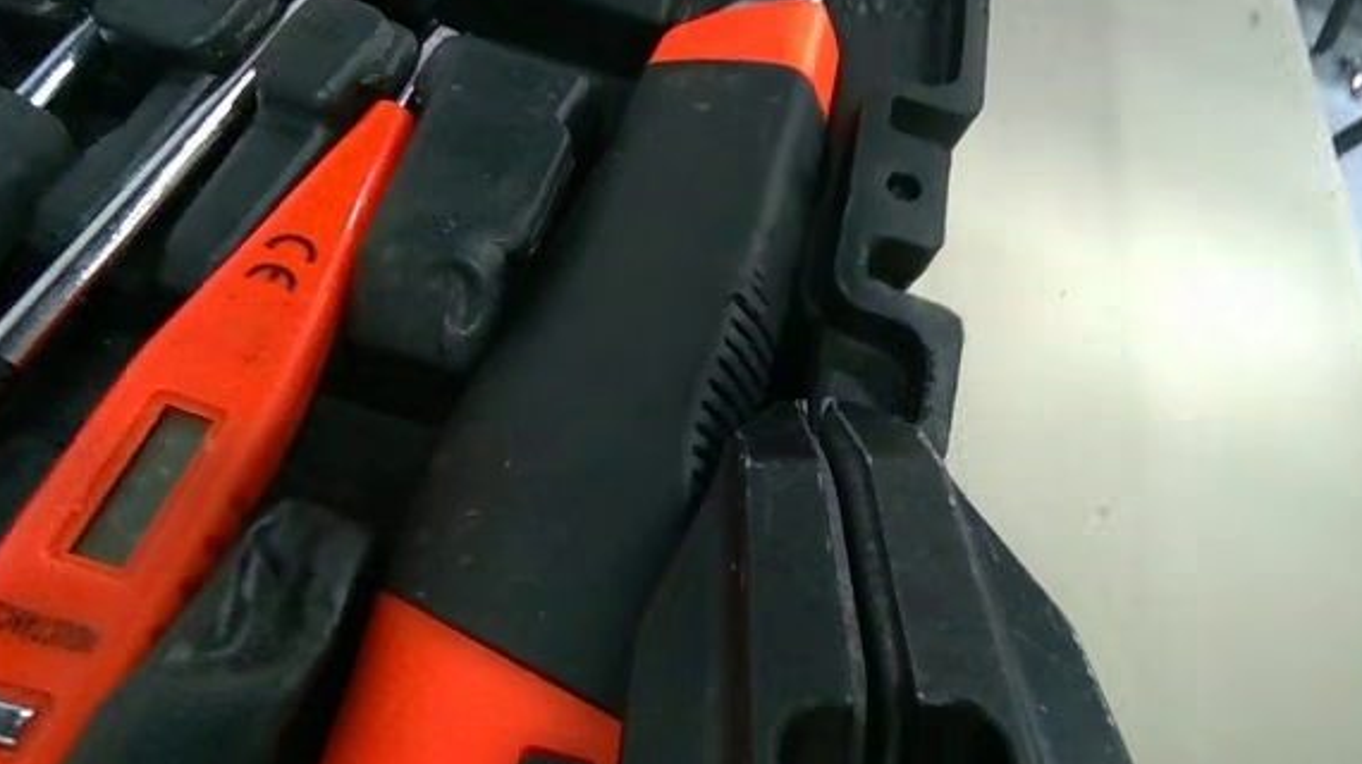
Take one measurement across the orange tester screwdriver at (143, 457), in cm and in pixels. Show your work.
True size ≈ 1.8 cm
Edges: (88, 419), (239, 525)
Size in the image = √((239 − 88)² + (525 − 419)²) = 184 px
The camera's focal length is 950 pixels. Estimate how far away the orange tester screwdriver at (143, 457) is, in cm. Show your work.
Distance from the camera = focal length × true size ÷ size in the image = 950 × 1.8 ÷ 184 = 9.3 cm
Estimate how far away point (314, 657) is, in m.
0.080
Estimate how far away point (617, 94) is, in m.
0.136
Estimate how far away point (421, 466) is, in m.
0.105
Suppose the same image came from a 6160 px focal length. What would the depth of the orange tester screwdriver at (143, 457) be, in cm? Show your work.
Distance from the camera = focal length × true size ÷ size in the image = 6160 × 1.8 ÷ 184 = 60.3 cm
